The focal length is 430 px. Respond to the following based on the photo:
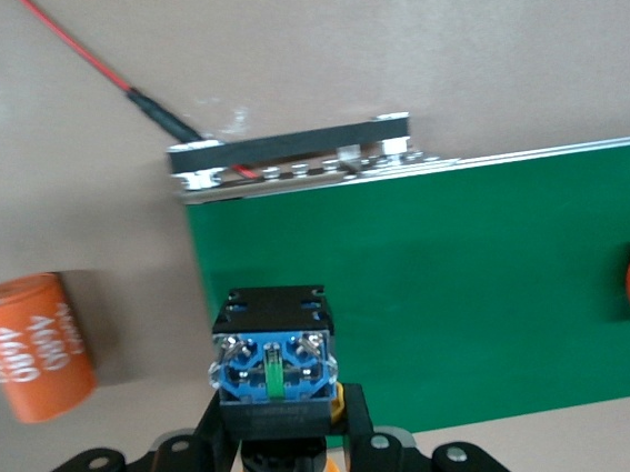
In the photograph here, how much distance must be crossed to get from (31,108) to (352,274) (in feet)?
0.676

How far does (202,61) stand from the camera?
24.8 centimetres

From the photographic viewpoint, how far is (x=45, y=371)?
0.252 meters

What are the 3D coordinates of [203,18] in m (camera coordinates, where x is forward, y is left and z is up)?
(0.241, 0.062, 0.121)

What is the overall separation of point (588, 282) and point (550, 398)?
70 millimetres

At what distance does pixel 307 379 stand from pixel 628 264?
0.196 metres

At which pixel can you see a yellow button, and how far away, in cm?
[337,403], 13.6 cm

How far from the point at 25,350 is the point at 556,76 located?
357 mm

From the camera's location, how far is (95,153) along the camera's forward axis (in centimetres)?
25.7

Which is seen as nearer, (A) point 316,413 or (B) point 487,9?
(A) point 316,413

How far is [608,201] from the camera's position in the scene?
0.214 meters

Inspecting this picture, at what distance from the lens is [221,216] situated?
0.206 m

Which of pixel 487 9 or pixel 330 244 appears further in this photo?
pixel 487 9

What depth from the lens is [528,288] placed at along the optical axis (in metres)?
0.223

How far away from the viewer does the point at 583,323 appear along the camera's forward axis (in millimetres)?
229

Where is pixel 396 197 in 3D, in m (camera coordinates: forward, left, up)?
(0.207, -0.039, 0.019)

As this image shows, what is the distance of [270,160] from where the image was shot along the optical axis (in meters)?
0.212
